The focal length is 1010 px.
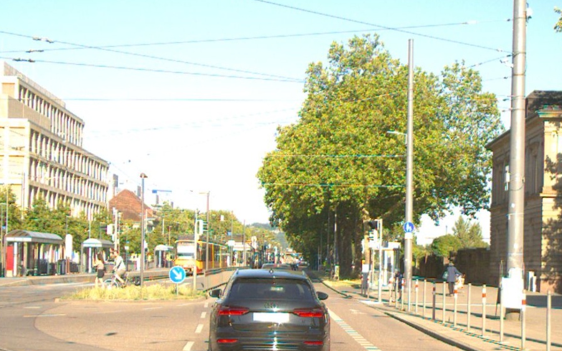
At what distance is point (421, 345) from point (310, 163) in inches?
2210

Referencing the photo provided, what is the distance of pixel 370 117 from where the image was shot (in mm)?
73283

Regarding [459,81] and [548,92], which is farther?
[459,81]

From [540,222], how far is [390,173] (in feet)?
52.1

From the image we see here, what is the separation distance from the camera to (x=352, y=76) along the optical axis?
7840 centimetres

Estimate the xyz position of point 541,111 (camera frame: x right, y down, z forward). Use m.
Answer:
(14.80, -3.46, 56.94)

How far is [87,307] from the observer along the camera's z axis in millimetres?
32531

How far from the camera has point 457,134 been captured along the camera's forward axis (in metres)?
73.6

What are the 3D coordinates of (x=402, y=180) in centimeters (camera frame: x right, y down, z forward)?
(868, 35, 7138)

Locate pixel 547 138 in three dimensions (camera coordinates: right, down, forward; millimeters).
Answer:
(15241, -2041, 57238)

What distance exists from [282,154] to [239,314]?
64.6m

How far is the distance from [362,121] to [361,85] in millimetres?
2949

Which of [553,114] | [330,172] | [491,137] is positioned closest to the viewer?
[553,114]

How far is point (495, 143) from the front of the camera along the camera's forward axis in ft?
229

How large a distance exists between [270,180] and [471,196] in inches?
627

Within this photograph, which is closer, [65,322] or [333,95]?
[65,322]

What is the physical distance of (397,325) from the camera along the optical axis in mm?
27562

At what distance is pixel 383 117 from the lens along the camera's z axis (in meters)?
73.9

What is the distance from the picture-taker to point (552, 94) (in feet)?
208

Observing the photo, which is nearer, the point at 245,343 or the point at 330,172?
the point at 245,343

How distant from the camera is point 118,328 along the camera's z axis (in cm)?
2296

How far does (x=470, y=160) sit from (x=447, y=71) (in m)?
6.74

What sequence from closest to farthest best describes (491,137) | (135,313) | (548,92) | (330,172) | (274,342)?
(274,342)
(135,313)
(548,92)
(330,172)
(491,137)
